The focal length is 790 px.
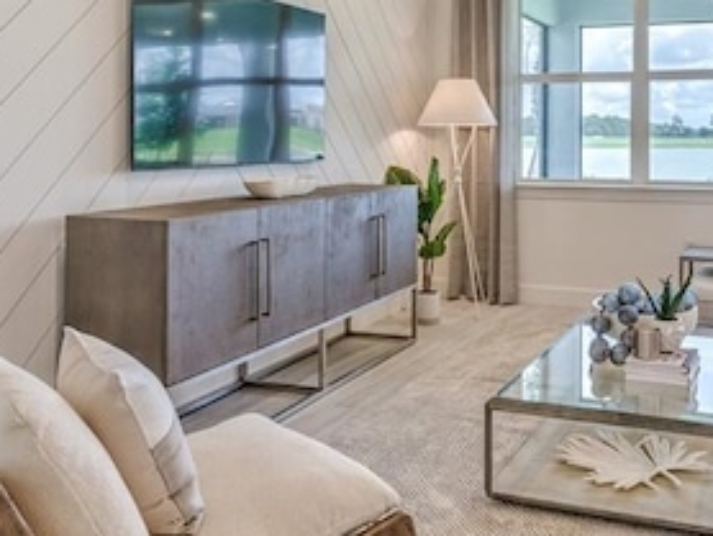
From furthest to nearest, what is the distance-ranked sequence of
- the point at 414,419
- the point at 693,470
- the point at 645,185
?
the point at 645,185 > the point at 414,419 > the point at 693,470

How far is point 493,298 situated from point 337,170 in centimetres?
161

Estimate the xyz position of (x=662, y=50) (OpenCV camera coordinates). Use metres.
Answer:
(2.10, -1.48, 5.05)

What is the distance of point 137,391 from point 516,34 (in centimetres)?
446

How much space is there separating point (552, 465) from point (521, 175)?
3.05m

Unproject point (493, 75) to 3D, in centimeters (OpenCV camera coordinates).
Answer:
(96, -134, 535)

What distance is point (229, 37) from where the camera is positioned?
3569mm

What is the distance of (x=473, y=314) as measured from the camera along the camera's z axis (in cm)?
531

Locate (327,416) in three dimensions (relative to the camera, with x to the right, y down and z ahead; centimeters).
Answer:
(-10, 60, 352)

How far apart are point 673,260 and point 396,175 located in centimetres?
195

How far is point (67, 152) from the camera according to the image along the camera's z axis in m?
3.05

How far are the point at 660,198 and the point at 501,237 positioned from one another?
1121mm

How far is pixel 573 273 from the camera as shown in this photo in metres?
5.46

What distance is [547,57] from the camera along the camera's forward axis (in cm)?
553

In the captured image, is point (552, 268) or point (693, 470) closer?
point (693, 470)

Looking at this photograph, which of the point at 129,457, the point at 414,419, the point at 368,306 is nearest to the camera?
the point at 129,457

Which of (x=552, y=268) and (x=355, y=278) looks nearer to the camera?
(x=355, y=278)

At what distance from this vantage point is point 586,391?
2608mm

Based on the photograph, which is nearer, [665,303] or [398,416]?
[665,303]

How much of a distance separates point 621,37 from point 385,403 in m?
3.17

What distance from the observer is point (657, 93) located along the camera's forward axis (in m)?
5.11

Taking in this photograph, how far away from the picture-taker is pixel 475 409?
11.5ft

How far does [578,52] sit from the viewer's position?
5.37m
